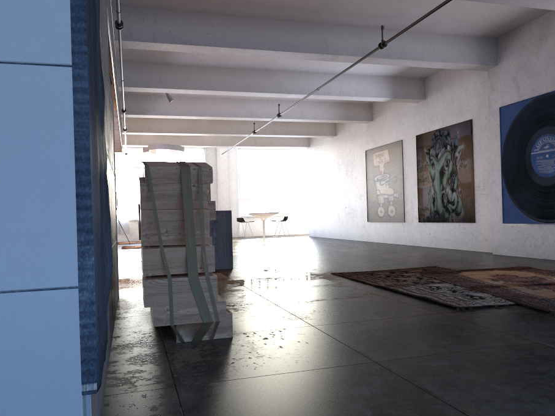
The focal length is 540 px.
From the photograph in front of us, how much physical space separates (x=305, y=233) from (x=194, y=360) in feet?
68.0

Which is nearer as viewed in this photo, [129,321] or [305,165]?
[129,321]

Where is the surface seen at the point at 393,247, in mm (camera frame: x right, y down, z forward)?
(2781, 948, 12776)

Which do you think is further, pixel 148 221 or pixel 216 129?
pixel 216 129

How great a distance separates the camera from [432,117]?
12.3 meters

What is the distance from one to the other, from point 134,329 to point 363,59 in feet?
19.3

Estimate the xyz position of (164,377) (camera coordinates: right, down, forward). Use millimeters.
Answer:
(-602, 907, 2914)

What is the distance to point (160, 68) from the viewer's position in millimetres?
11032

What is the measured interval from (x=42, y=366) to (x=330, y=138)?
17397 mm

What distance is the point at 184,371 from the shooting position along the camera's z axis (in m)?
3.02

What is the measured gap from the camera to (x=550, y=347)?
3.16 metres

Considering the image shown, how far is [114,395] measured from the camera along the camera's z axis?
2655 mm

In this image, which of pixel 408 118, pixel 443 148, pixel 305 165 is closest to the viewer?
pixel 443 148

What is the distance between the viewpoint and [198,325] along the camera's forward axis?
3767 mm

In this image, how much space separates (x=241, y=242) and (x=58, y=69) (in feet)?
52.8

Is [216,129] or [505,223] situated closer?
[505,223]

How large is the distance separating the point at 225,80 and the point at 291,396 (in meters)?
9.60

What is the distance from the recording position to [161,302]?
348 centimetres

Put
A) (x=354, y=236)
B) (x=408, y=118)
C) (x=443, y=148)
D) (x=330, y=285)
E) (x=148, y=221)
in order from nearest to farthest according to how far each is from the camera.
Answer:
(x=148, y=221) → (x=330, y=285) → (x=443, y=148) → (x=408, y=118) → (x=354, y=236)

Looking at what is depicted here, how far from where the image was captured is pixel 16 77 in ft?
5.64

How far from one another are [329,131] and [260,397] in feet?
52.8

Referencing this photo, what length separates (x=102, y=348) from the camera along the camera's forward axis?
1.83 meters

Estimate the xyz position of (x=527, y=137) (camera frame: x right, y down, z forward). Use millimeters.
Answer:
(4234, -1204, 8979)
